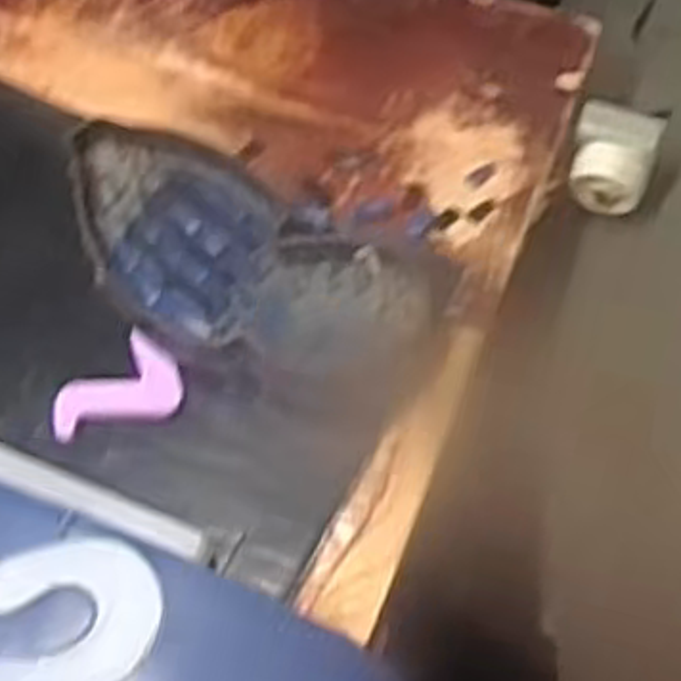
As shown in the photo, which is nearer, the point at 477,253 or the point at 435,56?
the point at 477,253

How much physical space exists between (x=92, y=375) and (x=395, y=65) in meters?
0.261

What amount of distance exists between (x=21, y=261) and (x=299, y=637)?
0.847ft

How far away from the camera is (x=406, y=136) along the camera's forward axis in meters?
0.727

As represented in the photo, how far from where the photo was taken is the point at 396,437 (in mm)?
633

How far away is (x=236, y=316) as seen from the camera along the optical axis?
0.643m

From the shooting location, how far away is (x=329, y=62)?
2.478 ft

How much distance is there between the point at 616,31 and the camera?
0.874m

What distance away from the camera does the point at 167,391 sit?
2.113 ft

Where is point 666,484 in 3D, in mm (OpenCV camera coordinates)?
(190, 84, 714)

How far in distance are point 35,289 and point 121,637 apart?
0.682ft

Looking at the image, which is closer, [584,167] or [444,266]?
[444,266]

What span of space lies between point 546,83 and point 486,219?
0.331ft

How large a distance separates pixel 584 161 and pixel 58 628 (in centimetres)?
40.6

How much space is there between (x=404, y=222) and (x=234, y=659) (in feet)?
0.887

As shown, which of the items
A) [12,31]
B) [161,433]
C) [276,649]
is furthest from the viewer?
[12,31]

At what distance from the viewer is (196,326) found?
64.5 cm

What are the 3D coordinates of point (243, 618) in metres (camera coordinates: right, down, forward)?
(-0.045, 0.128, 0.562)

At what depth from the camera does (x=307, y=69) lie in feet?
2.480

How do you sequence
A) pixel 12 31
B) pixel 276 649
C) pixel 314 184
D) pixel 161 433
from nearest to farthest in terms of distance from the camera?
pixel 276 649, pixel 161 433, pixel 314 184, pixel 12 31

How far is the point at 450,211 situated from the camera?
0.701 m

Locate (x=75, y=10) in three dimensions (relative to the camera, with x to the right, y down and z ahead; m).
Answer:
(-0.163, -0.201, 0.795)

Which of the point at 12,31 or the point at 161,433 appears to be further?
the point at 12,31
